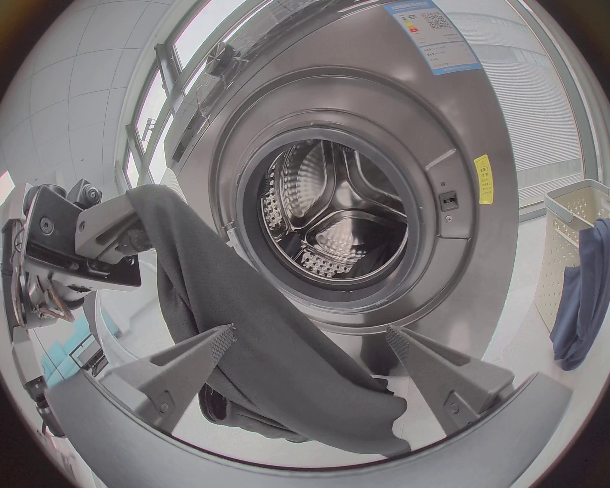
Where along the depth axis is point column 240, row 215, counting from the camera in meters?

About 0.299 metres.

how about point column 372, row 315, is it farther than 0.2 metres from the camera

yep

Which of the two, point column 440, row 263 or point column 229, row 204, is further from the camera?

Farther: point column 229, row 204

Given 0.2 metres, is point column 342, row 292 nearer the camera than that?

nope

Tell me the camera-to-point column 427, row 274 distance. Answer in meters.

Close to 0.204 metres.

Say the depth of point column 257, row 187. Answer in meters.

Roughly 0.304 metres from the viewpoint.

